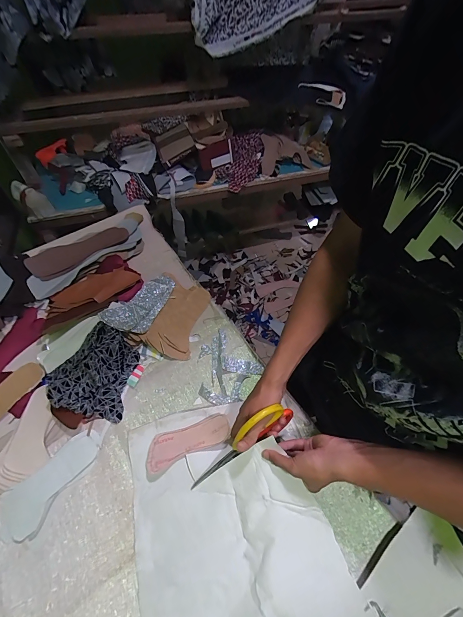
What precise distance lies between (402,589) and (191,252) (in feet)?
5.35

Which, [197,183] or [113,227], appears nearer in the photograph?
[113,227]

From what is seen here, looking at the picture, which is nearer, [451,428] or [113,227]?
[451,428]

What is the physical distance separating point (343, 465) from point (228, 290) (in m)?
1.31

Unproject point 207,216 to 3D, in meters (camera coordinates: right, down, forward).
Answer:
(-0.136, -0.513, 1.645)

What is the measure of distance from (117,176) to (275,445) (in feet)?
3.46

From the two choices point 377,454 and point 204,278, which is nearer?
point 377,454

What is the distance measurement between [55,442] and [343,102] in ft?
4.41

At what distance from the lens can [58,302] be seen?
69.3 centimetres

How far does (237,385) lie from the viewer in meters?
0.62

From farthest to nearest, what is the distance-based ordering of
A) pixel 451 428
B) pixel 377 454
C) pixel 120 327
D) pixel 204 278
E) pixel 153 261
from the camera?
pixel 204 278
pixel 153 261
pixel 120 327
pixel 377 454
pixel 451 428

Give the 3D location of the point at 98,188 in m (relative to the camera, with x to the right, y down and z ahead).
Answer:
(-0.499, -0.448, 1.108)

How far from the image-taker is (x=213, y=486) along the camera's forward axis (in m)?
0.51

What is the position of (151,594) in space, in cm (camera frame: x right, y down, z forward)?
(-12.2, 43.5, 45.0)

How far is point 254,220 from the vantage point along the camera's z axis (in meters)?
1.68

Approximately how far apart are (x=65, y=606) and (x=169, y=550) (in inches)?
6.33

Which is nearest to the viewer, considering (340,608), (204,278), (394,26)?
(340,608)

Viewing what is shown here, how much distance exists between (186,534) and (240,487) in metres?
0.12

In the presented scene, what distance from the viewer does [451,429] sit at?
255mm

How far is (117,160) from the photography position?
1.14m

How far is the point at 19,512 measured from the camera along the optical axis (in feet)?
1.63

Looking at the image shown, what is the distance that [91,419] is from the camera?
1.923ft

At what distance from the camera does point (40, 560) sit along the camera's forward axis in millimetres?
469
